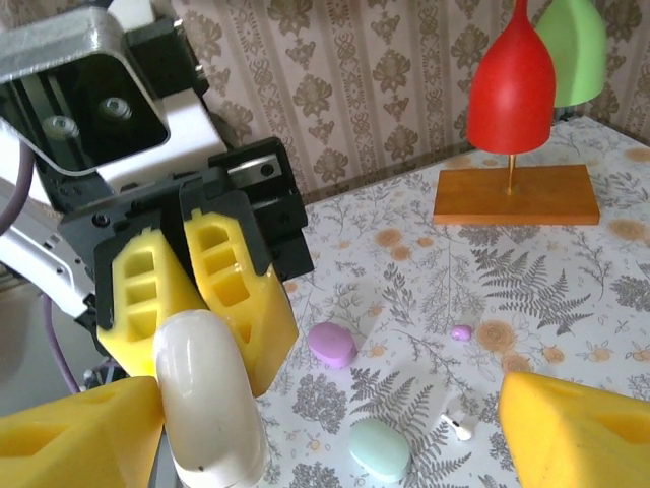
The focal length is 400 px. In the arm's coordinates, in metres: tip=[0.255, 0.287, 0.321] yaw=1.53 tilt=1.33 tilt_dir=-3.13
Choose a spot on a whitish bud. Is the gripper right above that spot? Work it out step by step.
Whitish bud: pixel (457, 425)
Where the gripper would land: below the picture
Error right in the picture ≈ 0.059 m
Error up in the picture ≈ 0.124 m
Picture right, in the arm's axes = (cos(yaw), sin(yaw)) = (cos(1.53), sin(1.53)) = (0.041, 0.999)
Picture up, in the arm's axes = (-sin(yaw), cos(yaw)) = (-0.999, 0.041)
Move = error right * picture right + error up * picture up = 0.059 * (0.041, 0.999) + 0.124 * (-0.999, 0.041) = (-0.121, 0.064) m
New position = tip + move = (0.255, 0.287) + (-0.121, 0.064) = (0.134, 0.351) m
Distance to move = sqrt((-0.121)^2 + 0.064^2) = 0.137 m
Lined up (within 0.02 m)? 0.137 >= 0.02, so no
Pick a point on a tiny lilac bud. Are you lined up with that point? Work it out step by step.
Tiny lilac bud: pixel (461, 332)
Where the gripper would land: below the picture
Error right in the picture ≈ 0.089 m
Error up in the picture ≈ 0.223 m
Picture right, in the arm's axes = (cos(yaw), sin(yaw)) = (cos(1.53), sin(1.53)) = (0.041, 0.999)
Picture up, in the arm's axes = (-sin(yaw), cos(yaw)) = (-0.999, 0.041)
Move = error right * picture right + error up * picture up = 0.089 * (0.041, 0.999) + 0.223 * (-0.999, 0.041) = (-0.219, 0.098) m
New position = tip + move = (0.255, 0.287) + (-0.219, 0.098) = (0.036, 0.385) m
Distance to move = sqrt((-0.219)^2 + 0.098^2) = 0.240 m
Lined up (within 0.02 m)? 0.240 >= 0.02, so no
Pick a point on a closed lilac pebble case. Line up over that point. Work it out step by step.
Closed lilac pebble case: pixel (332, 344)
Where the gripper would land: below the picture
Error right in the picture ≈ -0.053 m
Error up in the picture ≈ 0.224 m
Picture right, in the arm's axes = (cos(yaw), sin(yaw)) = (cos(1.53), sin(1.53)) = (0.041, 0.999)
Picture up, in the arm's axes = (-sin(yaw), cos(yaw)) = (-0.999, 0.041)
Move = error right * picture right + error up * picture up = -0.053 * (0.041, 0.999) + 0.224 * (-0.999, 0.041) = (-0.226, -0.044) m
New position = tip + move = (0.255, 0.287) + (-0.226, -0.044) = (0.029, 0.243) m
Distance to move = sqrt((-0.226)^2 + (-0.044)^2) = 0.230 m
Lined up before the move (within 0.02 m)? 0.230 >= 0.02, so no
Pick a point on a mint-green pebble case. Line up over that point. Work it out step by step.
Mint-green pebble case: pixel (378, 448)
Where the gripper would land: below the picture
Error right in the picture ≈ -0.014 m
Error up in the picture ≈ 0.106 m
Picture right, in the arm's axes = (cos(yaw), sin(yaw)) = (cos(1.53), sin(1.53)) = (0.041, 0.999)
Picture up, in the arm's axes = (-sin(yaw), cos(yaw)) = (-0.999, 0.041)
Move = error right * picture right + error up * picture up = -0.014 * (0.041, 0.999) + 0.106 * (-0.999, 0.041) = (-0.106, -0.010) m
New position = tip + move = (0.255, 0.287) + (-0.106, -0.010) = (0.149, 0.277) m
Distance to move = sqrt((-0.106)^2 + (-0.010)^2) = 0.106 m
Lined up before the move (within 0.02 m)? 0.106 >= 0.02, so no
